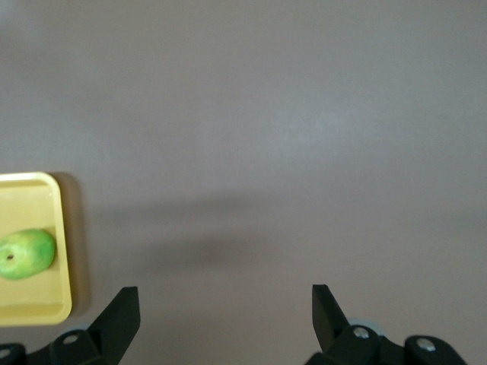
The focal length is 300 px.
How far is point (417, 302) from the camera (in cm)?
49.0
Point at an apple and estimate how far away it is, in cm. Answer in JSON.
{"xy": [27, 254], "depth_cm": 45.7}
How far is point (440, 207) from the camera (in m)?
0.474
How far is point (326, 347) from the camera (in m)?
0.120
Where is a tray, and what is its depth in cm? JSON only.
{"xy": [61, 252], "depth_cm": 49.4}
